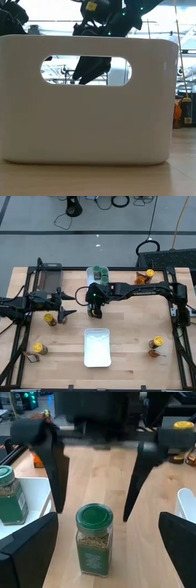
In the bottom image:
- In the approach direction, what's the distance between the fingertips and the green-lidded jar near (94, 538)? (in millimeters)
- About 79 millimeters along the axis.
